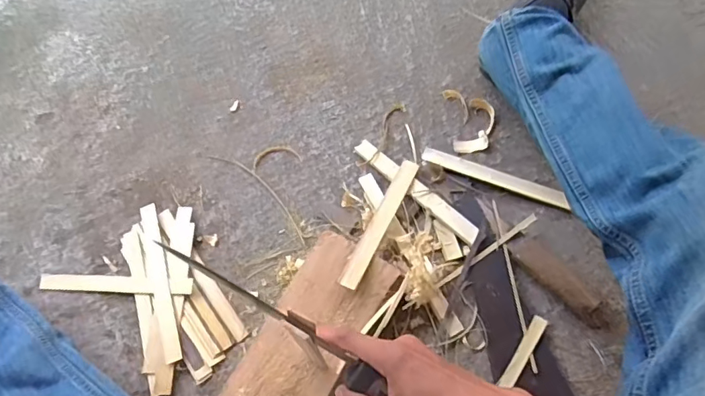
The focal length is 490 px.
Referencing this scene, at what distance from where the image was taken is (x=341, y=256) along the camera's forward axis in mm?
622

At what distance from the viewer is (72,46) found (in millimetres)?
846

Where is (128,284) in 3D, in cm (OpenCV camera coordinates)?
(-31.1, 12.0, 68.1)

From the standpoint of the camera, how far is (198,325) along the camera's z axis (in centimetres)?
64.9

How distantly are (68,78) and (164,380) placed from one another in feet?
1.74

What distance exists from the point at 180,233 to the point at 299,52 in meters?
0.36

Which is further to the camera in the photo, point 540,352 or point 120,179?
point 120,179

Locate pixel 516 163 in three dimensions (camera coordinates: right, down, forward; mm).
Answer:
(243, -51, 727)

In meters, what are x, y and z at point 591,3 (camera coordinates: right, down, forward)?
(0.399, -0.326, 0.817)

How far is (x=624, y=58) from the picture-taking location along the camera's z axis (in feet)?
2.52

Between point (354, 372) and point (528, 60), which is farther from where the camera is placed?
point (528, 60)

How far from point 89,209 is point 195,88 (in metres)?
0.25

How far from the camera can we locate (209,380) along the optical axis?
0.63 m

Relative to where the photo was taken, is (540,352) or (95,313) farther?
(95,313)

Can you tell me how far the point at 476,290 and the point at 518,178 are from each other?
176 mm

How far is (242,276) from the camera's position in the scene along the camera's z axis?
2.242ft

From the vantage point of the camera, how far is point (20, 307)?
2.011 ft

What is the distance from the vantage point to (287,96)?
2.594ft

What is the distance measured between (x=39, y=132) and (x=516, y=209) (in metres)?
0.75

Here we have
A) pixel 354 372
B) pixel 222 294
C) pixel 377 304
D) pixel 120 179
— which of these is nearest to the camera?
pixel 354 372

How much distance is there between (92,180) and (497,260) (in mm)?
608

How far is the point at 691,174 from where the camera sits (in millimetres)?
465

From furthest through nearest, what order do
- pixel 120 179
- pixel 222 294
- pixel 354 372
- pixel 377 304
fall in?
pixel 120 179 → pixel 222 294 → pixel 377 304 → pixel 354 372
